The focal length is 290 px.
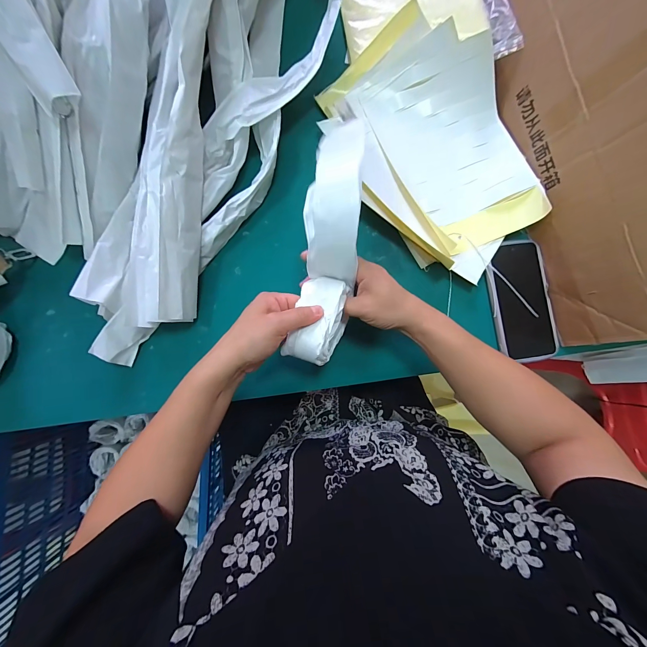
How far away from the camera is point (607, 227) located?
0.351 m

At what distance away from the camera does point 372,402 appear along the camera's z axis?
47.4cm

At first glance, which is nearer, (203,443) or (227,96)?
(203,443)

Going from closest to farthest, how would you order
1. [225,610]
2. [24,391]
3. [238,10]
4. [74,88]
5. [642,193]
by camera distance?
[225,610]
[74,88]
[642,193]
[238,10]
[24,391]

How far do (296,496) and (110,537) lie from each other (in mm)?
166

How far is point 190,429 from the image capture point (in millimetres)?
280

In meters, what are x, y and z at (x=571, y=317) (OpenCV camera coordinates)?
(0.345, -0.008, 0.405)

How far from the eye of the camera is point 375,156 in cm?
42.6

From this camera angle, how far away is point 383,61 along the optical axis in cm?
42.2

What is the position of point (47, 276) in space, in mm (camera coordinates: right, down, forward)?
(-364, -62, 384)

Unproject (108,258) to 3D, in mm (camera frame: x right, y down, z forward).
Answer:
(-253, -77, 342)

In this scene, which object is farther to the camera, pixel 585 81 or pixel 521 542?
pixel 585 81

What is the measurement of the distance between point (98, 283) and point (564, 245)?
595 mm

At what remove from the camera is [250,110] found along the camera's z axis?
369mm

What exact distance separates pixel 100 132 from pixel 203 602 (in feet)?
1.457

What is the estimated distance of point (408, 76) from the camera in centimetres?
42.9

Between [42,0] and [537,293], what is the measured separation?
66.5 cm

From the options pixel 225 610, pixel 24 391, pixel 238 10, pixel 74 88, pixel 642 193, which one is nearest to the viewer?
pixel 225 610

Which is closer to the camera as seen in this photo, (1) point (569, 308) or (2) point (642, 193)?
(2) point (642, 193)

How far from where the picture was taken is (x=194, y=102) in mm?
347

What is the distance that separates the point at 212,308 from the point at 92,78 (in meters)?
0.272

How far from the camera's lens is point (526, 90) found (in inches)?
15.91

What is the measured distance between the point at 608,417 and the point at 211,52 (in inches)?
45.46
